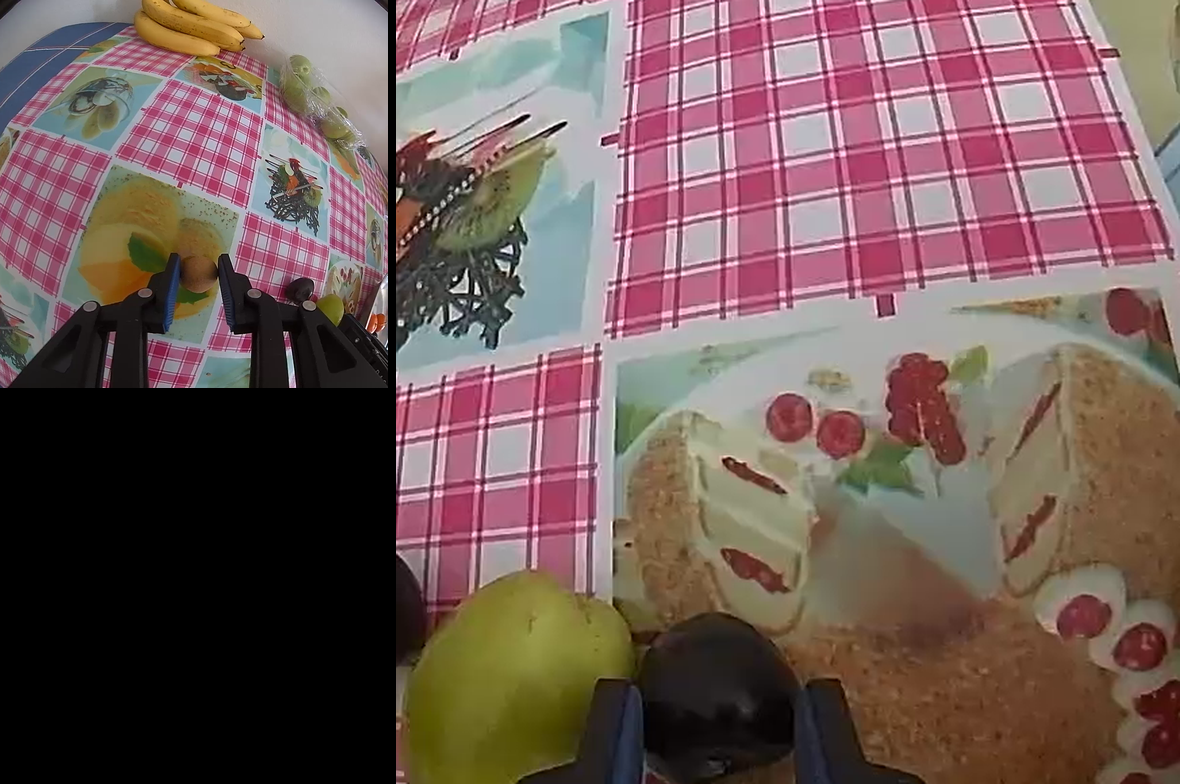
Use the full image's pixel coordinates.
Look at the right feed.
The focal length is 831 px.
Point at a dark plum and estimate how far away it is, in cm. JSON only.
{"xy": [717, 696], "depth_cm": 12.4}
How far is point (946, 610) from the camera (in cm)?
13.7
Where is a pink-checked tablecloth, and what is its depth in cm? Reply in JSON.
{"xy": [849, 106], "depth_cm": 17.6}
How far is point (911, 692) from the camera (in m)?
0.14
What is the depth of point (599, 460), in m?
0.17
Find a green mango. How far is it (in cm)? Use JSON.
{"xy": [511, 707], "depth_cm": 12.3}
